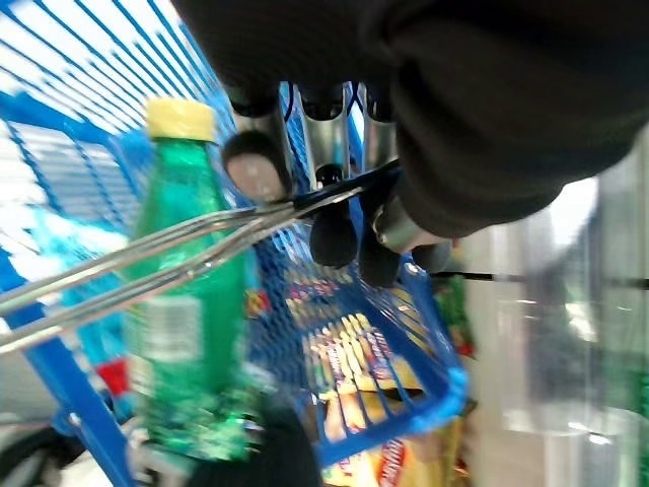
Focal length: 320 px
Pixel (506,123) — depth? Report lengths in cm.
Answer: 5.0 centimetres
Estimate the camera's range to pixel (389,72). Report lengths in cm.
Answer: 6.6 centimetres
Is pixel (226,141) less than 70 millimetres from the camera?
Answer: no
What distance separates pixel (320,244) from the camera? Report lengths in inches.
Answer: 4.8 inches
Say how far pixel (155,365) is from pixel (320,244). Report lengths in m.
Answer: 0.104 metres
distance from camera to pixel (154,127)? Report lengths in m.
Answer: 0.142 metres
